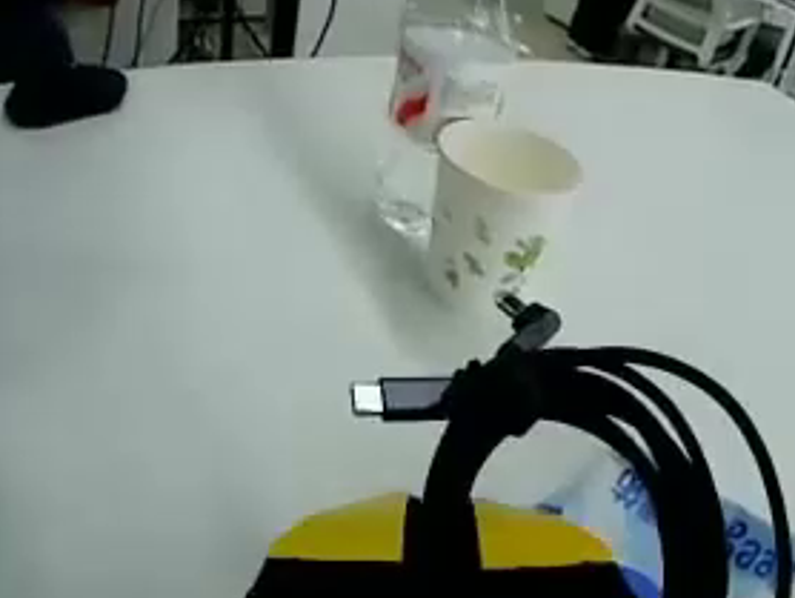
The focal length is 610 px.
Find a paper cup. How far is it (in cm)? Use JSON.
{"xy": [496, 264], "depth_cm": 28.7}
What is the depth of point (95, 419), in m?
0.205
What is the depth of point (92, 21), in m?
1.379
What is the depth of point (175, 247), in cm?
30.0
